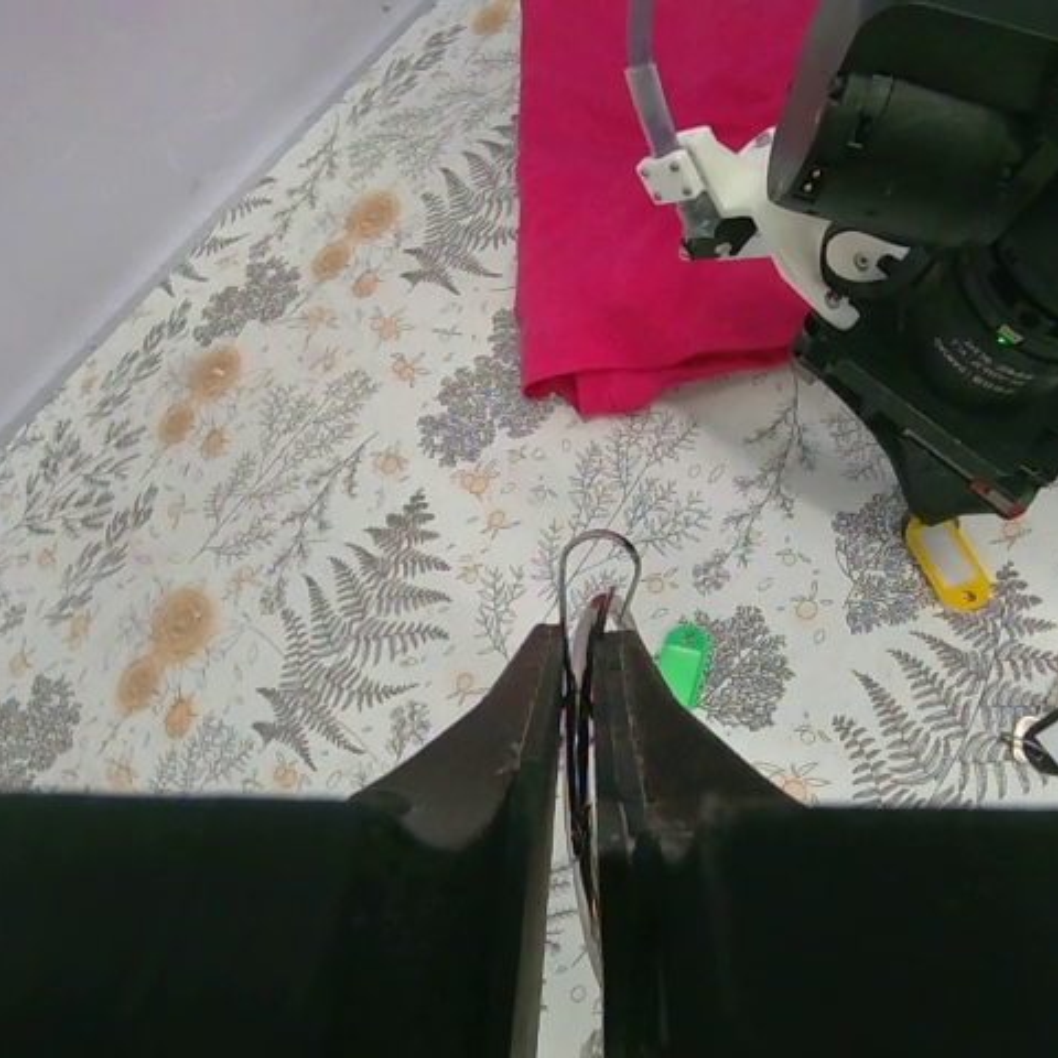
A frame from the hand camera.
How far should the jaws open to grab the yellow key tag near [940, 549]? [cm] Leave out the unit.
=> 2.3
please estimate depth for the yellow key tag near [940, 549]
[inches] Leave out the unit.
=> 14.9
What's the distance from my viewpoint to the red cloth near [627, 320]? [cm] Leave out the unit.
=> 44.5
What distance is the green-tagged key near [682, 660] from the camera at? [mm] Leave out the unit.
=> 395
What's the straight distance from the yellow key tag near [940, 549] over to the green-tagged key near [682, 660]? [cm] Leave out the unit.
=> 12.5
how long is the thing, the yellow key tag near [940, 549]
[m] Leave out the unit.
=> 0.041
